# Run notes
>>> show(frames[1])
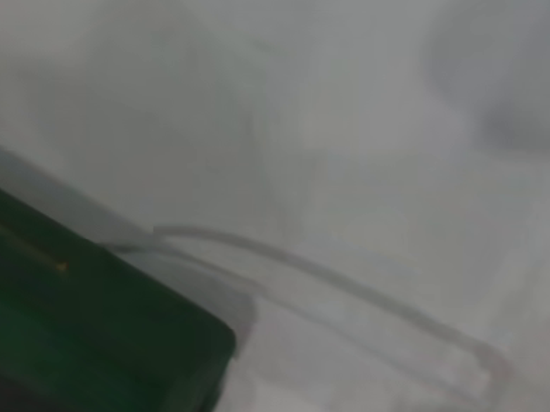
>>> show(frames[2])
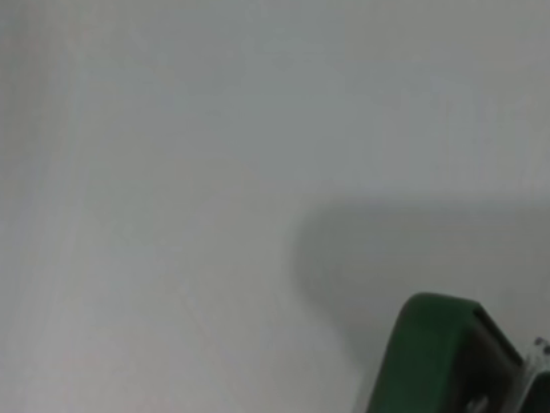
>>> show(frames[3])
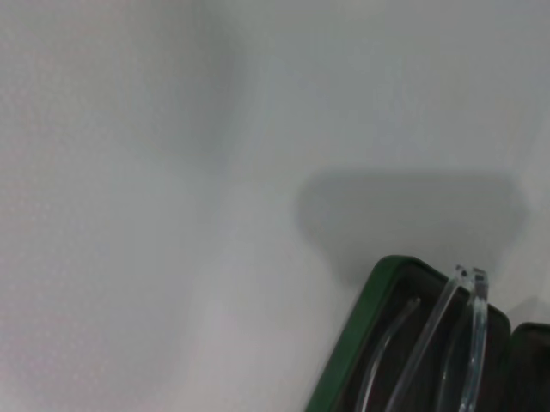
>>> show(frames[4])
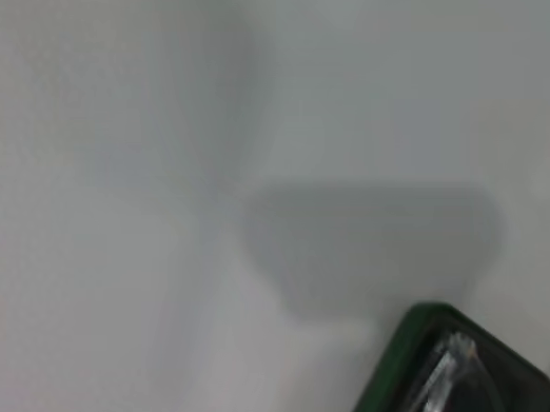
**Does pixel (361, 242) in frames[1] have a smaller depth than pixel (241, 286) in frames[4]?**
No.

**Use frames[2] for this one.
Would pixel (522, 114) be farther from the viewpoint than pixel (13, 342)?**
Yes.

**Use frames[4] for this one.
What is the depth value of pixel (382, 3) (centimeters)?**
24.5 centimetres.

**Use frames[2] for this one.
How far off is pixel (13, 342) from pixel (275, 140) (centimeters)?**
8.9 centimetres.

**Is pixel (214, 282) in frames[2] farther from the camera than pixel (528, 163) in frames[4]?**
No.

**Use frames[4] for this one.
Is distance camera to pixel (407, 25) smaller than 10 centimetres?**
No.

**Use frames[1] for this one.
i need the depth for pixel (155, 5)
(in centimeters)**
29.0 centimetres.

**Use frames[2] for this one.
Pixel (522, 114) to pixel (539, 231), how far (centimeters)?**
3.7 centimetres.

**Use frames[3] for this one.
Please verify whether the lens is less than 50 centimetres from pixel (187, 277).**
Yes.

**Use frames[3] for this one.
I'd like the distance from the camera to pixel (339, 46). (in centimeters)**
22.3 centimetres.

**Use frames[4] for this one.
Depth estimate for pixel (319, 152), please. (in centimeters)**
23.2 centimetres.

